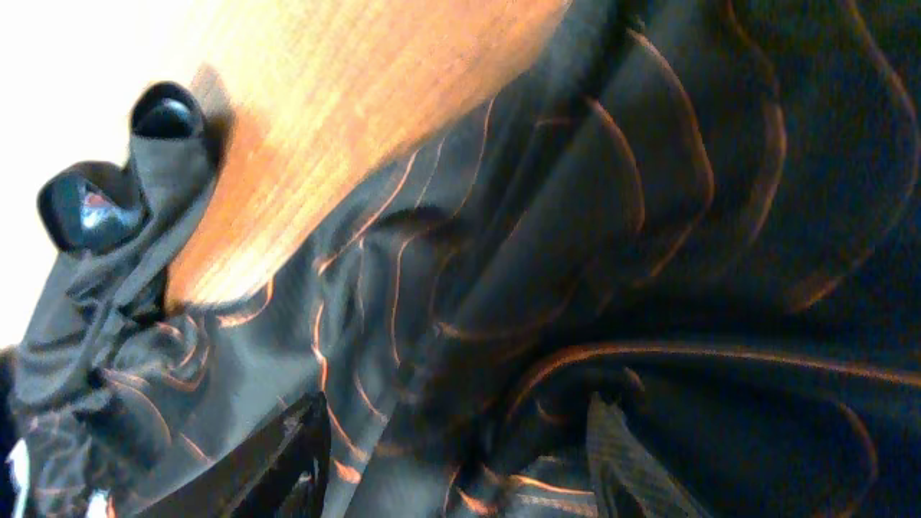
Test item: indicate whether the dark cloth at (638, 243) is located left or right of the gripper.
Answer: right
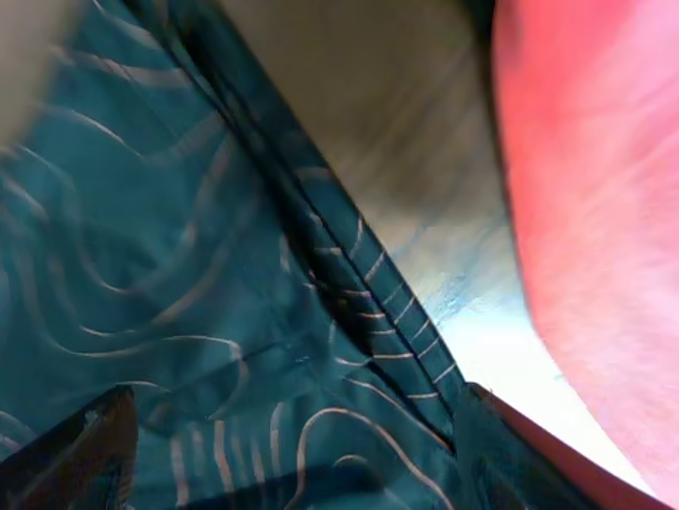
Test item: indicate whether the patterned cloth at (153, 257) is located left or right of the gripper.
Answer: left
